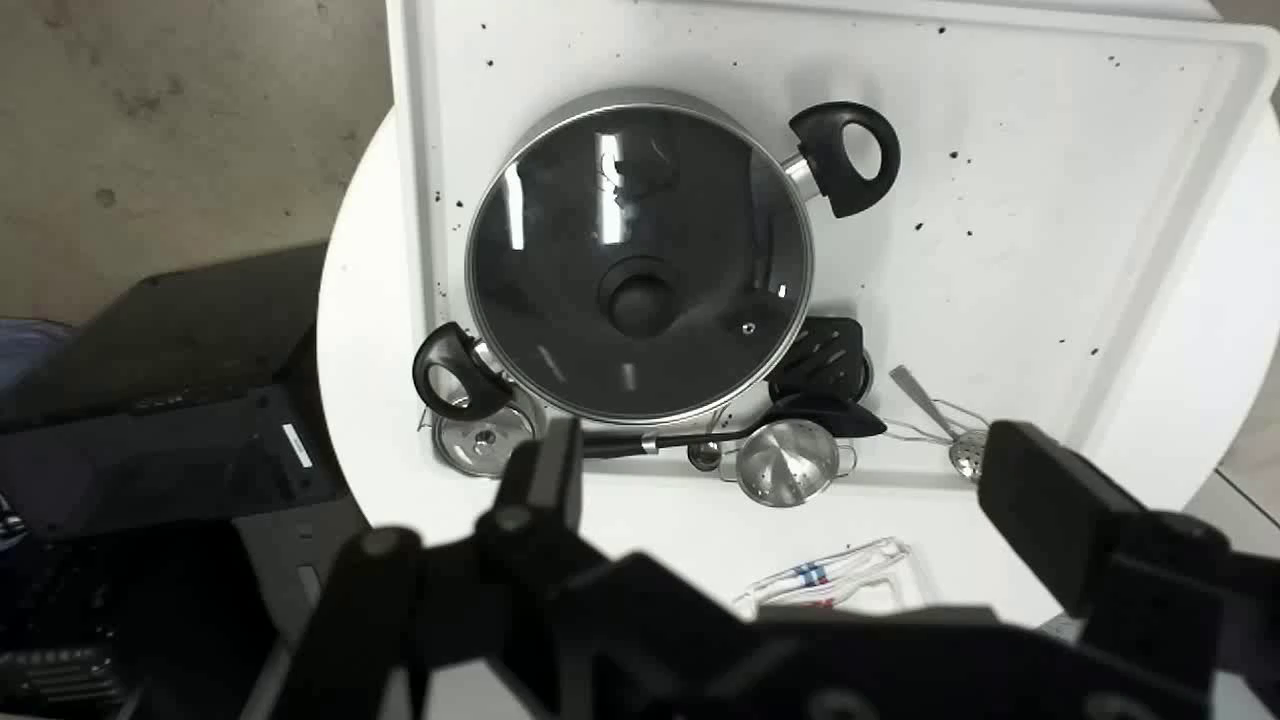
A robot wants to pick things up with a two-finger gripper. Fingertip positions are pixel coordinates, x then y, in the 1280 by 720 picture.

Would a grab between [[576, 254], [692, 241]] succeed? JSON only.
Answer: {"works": false, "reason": "misses"}

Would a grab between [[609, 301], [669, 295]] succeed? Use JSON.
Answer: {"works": false, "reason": "too_narrow"}

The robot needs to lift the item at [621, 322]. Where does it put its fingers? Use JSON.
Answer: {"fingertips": [[582, 296], [695, 284]]}

